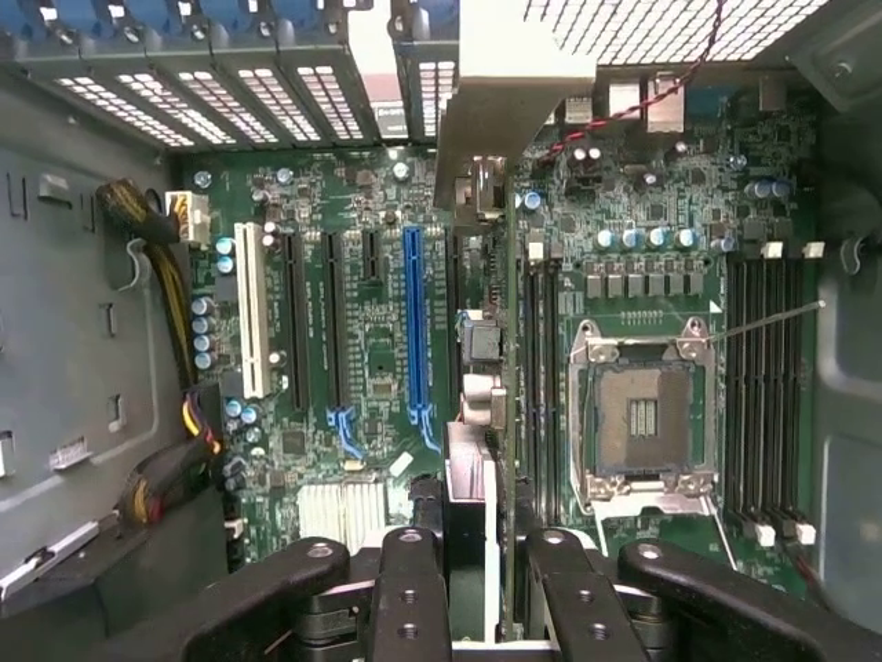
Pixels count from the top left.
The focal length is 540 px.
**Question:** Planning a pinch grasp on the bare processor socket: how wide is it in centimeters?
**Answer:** 7.8 centimeters

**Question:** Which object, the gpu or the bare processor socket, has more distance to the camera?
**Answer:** the bare processor socket

